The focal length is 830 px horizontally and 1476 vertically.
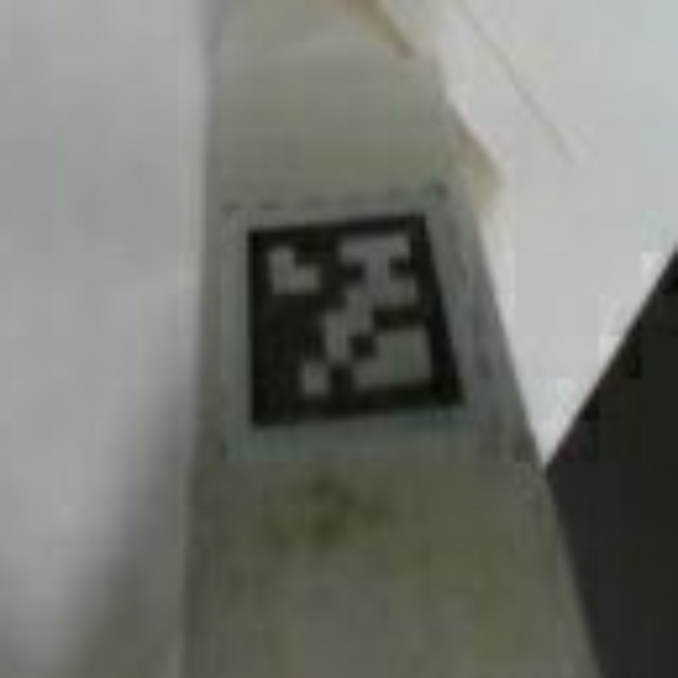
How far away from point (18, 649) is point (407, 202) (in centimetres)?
11.6

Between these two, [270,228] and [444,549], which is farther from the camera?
[270,228]

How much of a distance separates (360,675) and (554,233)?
0.236 ft

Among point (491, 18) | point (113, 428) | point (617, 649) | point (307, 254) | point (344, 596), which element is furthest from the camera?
point (617, 649)

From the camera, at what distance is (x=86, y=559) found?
0.166m

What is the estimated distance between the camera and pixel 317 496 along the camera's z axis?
0.073m

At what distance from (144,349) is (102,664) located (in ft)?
0.151

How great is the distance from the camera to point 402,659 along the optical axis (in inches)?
2.56

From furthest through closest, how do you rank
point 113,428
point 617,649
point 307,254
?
1. point 617,649
2. point 113,428
3. point 307,254

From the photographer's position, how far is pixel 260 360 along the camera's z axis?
0.268ft

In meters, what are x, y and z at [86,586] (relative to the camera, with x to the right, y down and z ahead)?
(-0.052, 0.028, 0.168)

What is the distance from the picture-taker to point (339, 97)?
0.107 metres

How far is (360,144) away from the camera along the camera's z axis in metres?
0.100

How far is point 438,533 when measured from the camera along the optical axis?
0.071m

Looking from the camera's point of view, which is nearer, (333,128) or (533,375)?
(333,128)

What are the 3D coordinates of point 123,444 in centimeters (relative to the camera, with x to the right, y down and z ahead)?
(-4.1, 1.1, 15.8)

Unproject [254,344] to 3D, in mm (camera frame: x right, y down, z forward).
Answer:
(-8, 0, 83)

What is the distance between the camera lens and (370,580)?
6.9cm

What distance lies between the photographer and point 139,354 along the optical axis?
0.153 m

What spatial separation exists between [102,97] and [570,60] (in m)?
0.074

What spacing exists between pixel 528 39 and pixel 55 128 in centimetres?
7.7

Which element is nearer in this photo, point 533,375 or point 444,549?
point 444,549

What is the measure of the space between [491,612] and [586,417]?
11.3 cm
